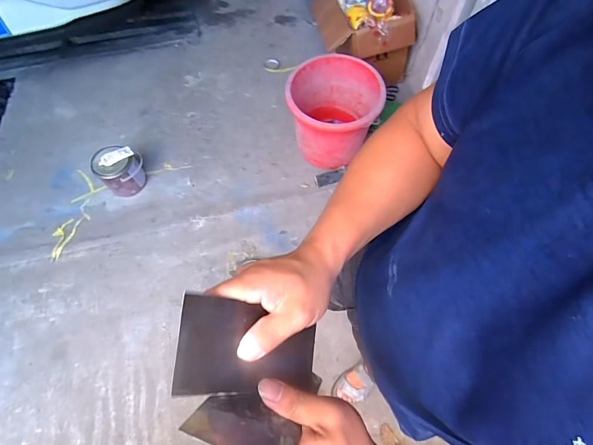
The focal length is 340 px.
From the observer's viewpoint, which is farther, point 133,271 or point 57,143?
point 57,143

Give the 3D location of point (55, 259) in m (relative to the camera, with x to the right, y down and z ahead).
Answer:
(-0.991, 0.153, 1.380)

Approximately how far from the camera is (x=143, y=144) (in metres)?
1.651

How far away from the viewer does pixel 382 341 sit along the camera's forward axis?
382 millimetres

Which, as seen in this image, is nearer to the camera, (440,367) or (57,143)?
(440,367)

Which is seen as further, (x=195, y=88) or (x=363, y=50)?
(x=195, y=88)

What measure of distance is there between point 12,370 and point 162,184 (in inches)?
35.49

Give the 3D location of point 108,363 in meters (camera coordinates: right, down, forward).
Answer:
(-0.695, 0.523, 1.243)

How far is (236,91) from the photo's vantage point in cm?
190.5

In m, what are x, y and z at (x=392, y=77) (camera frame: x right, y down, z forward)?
(0.499, -0.755, 1.744)

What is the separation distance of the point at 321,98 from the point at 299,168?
342 mm

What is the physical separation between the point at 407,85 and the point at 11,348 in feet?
6.962

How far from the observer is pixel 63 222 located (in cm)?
148.7

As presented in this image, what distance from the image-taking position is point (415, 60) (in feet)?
5.539

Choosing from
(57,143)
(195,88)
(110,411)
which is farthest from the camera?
(195,88)

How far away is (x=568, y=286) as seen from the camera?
0.190 m

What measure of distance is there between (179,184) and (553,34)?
1514 mm

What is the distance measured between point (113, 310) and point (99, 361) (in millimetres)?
185

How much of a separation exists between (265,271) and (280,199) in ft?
3.932

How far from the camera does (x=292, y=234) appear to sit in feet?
4.653

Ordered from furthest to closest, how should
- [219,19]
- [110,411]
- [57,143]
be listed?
[219,19] > [57,143] > [110,411]

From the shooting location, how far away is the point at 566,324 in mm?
186

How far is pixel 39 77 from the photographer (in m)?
1.918
